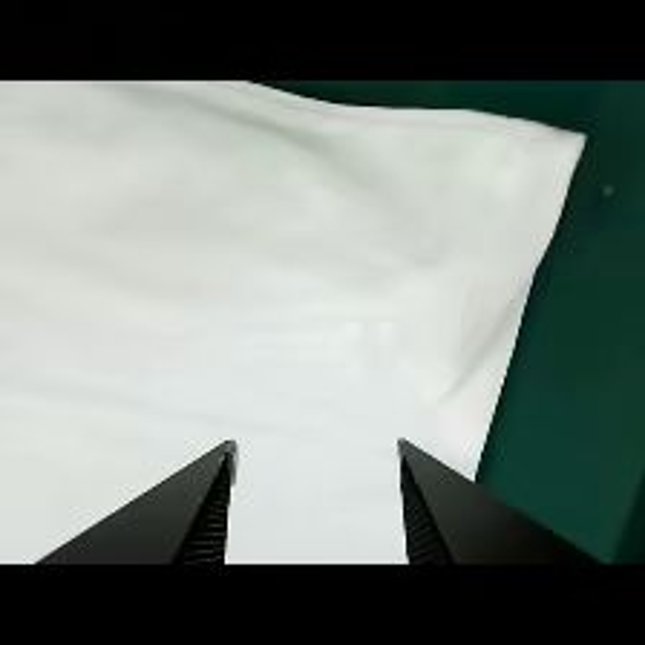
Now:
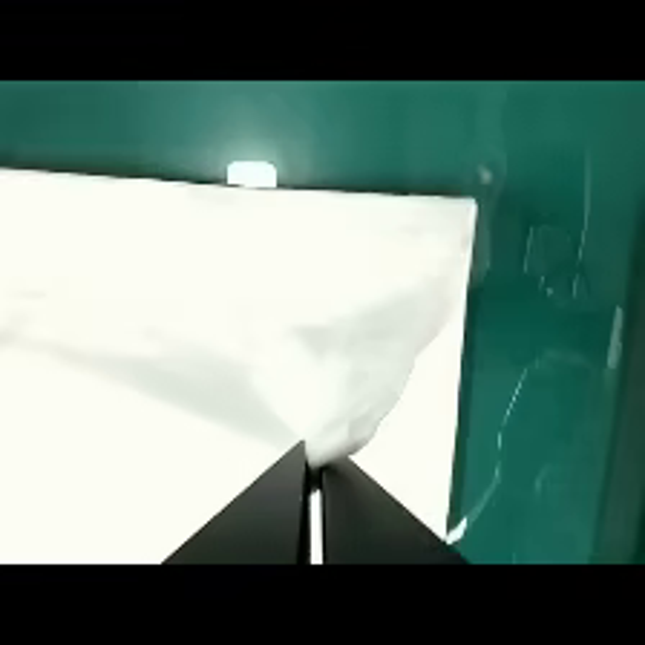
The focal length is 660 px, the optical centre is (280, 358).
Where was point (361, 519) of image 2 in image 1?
on the gripper
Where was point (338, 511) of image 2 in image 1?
on the gripper
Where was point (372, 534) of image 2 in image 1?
on the gripper
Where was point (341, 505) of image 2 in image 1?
on the gripper
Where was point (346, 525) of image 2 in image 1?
on the gripper
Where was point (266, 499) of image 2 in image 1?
on the gripper
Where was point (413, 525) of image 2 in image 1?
on the gripper
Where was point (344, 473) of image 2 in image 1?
on the gripper
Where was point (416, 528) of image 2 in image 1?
on the gripper
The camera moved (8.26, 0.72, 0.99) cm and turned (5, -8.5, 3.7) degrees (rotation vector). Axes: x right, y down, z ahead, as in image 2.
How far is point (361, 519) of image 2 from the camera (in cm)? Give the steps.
In image 1: it moves with the camera, so can't triangulate
Estimated depth: about 12.1 cm
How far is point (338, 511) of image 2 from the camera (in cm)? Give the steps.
In image 1: it moves with the camera, so can't triangulate
Estimated depth: about 12.9 cm
